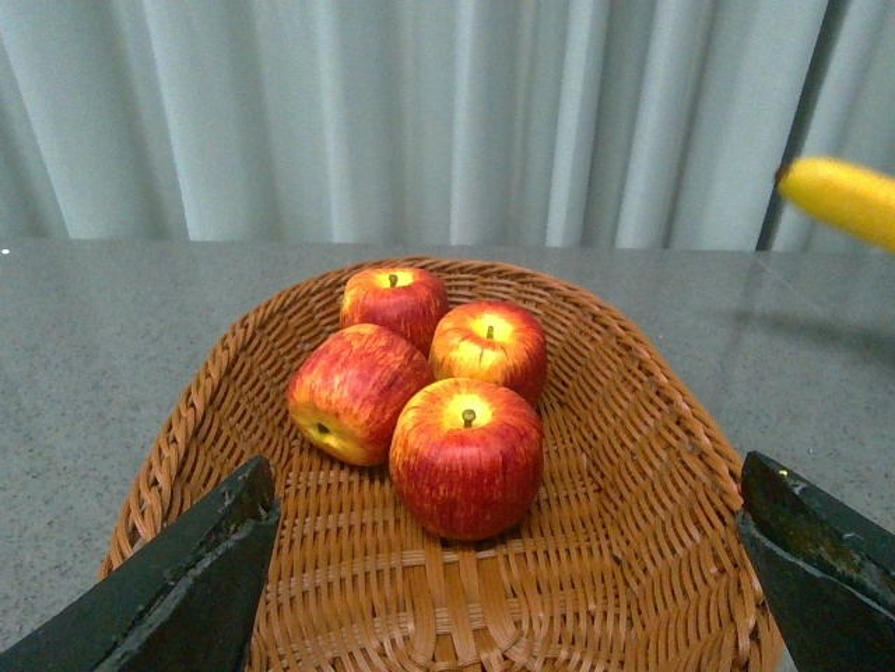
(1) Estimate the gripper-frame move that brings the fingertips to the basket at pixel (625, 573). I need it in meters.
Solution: Right: 0.067 meters, down: 0.137 meters, forward: 0.078 meters.
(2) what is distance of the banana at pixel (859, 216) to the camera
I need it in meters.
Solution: 0.347 meters.
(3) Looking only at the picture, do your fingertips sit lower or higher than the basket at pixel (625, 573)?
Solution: Higher.
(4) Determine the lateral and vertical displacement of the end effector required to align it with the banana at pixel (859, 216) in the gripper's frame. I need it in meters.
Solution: Right: 0.249 meters, down: 0.037 meters.
